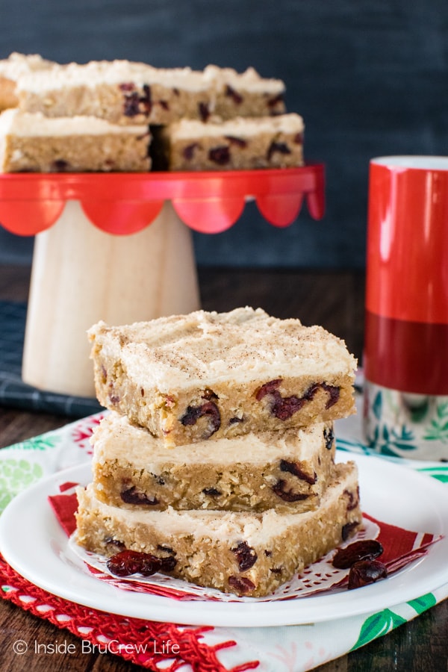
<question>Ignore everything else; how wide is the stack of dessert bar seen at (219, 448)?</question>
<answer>0.074 metres.</answer>
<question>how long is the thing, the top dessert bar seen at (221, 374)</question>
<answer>0.069 metres.</answer>
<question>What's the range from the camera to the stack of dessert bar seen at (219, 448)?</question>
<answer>0.350 metres.</answer>
